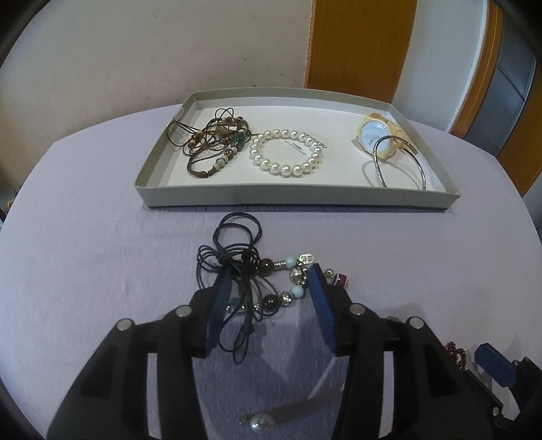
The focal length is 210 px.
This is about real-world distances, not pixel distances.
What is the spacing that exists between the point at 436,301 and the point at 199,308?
17.0cm

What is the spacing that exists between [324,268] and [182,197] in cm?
11.5

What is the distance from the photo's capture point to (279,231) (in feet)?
0.493

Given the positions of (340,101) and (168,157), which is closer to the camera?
(168,157)

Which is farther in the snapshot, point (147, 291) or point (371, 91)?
point (371, 91)

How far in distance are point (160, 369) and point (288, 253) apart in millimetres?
108

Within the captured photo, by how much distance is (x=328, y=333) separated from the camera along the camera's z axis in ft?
0.245

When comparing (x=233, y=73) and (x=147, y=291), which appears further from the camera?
(x=233, y=73)

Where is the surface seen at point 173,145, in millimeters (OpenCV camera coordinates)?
(-105, -85, 197)

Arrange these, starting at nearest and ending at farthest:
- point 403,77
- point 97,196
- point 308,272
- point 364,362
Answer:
point 364,362 → point 308,272 → point 97,196 → point 403,77

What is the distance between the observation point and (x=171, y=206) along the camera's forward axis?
160 millimetres

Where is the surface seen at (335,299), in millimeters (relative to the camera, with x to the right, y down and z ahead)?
(29, 34, 87)

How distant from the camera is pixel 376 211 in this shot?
0.163 meters

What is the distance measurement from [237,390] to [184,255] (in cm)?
9.7

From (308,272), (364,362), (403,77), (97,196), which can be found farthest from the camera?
(403,77)

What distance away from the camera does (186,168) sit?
18.4cm

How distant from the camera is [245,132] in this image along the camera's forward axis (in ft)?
0.677

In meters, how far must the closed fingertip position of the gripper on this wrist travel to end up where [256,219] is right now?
0.045

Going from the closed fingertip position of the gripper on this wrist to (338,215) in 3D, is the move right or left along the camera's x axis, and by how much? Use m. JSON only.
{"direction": "right", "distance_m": 0.054}

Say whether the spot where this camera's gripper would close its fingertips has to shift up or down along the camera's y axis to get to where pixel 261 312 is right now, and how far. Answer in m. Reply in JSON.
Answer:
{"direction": "down", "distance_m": 0.019}

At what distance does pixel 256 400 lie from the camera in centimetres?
8.8

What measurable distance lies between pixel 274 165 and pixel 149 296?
14.4 centimetres

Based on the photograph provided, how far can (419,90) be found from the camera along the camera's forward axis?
10.13 inches

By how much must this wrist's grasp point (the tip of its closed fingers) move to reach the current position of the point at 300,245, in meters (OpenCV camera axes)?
(0.021, -0.019, 0.014)

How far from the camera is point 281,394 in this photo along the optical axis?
0.090 meters

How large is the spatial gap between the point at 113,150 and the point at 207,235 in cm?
21.2

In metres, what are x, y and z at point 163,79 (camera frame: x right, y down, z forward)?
(-0.184, -0.247, 0.257)
